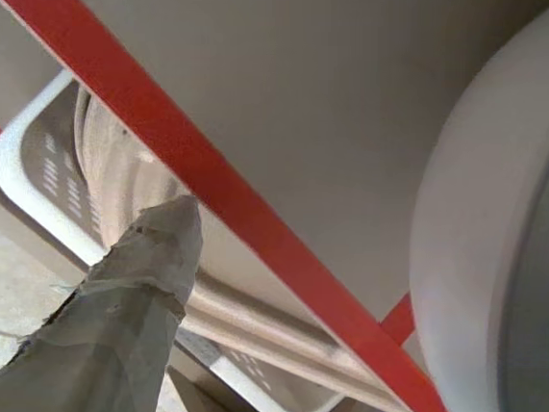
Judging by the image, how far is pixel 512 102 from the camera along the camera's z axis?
0.306 ft

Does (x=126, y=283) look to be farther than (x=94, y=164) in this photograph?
No

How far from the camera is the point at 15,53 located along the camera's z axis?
0.496m

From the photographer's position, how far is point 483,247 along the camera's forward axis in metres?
0.088

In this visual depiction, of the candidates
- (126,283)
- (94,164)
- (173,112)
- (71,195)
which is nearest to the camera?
(126,283)

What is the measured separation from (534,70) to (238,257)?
158 mm

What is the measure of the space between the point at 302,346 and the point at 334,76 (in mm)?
149

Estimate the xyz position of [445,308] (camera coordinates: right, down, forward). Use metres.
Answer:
(0.028, 0.017, 0.099)

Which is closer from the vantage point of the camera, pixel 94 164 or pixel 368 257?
pixel 368 257

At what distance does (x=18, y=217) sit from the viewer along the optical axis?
47.9 centimetres

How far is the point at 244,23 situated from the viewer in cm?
12.4

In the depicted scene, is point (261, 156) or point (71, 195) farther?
point (71, 195)

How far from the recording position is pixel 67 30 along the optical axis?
114 mm

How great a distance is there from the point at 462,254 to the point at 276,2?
63 millimetres

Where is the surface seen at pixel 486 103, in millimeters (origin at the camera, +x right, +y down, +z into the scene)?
(35, -17, 101)

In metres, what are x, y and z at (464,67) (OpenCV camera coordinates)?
(0.044, -0.032, 0.143)

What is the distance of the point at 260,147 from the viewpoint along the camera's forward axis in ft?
0.431

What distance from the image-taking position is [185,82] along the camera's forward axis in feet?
0.404

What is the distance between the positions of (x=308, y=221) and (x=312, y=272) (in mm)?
12

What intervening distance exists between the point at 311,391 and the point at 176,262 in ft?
1.103

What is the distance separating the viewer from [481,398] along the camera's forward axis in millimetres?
89

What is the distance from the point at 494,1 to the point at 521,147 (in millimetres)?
70

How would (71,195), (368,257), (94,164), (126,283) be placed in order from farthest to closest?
(71,195) > (94,164) > (368,257) > (126,283)
